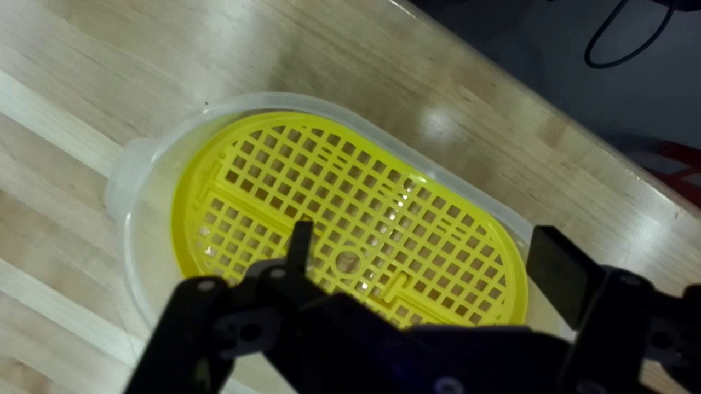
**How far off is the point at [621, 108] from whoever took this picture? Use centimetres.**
118.9

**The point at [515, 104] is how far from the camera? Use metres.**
0.249

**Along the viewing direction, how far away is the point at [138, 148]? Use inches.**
8.0

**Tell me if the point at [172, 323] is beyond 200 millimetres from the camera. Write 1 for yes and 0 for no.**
0

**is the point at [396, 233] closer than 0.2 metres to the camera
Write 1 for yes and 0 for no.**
0

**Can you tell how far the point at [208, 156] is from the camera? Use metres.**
0.250

